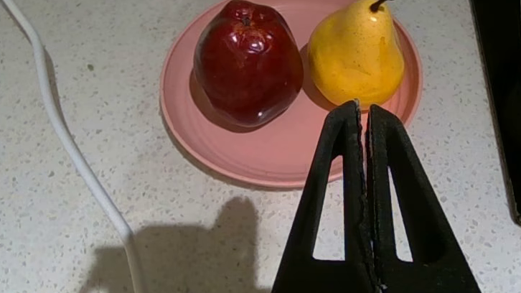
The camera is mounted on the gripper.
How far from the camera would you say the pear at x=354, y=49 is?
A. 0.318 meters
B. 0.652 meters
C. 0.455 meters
A
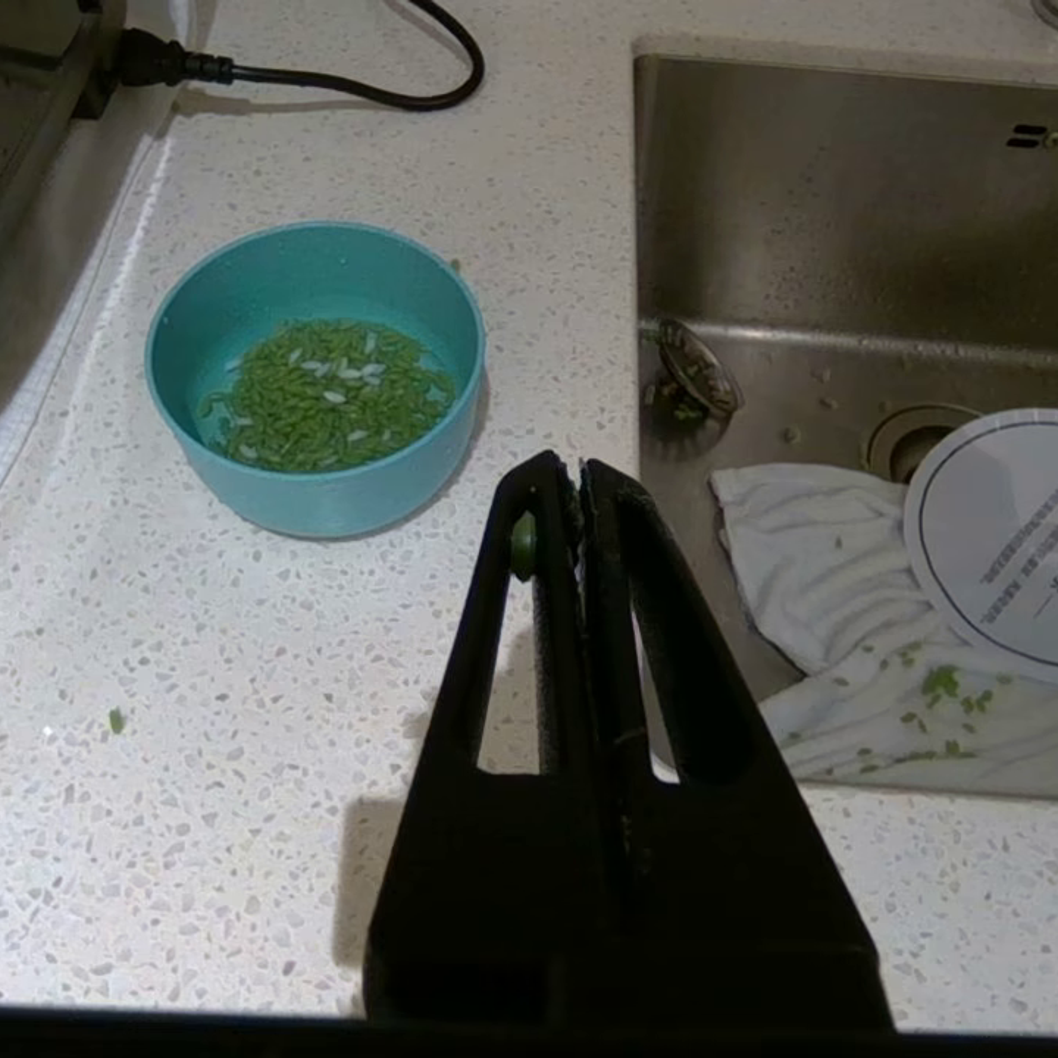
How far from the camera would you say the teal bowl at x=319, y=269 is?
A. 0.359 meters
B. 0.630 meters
A
